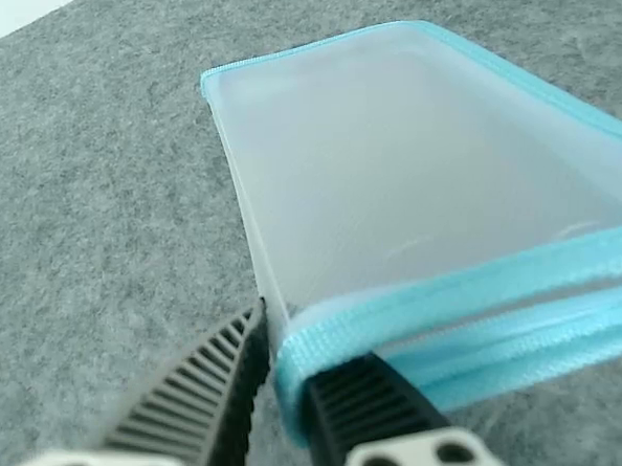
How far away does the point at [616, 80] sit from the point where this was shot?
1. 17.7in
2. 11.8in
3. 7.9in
3
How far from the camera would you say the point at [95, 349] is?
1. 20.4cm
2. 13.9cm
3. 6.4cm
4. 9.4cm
1
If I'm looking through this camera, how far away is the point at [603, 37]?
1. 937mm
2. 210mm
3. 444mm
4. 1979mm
2
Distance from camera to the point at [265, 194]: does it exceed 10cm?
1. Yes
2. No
1
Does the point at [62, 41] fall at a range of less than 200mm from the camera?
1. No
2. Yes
1
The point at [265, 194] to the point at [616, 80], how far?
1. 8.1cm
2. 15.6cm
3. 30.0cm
2
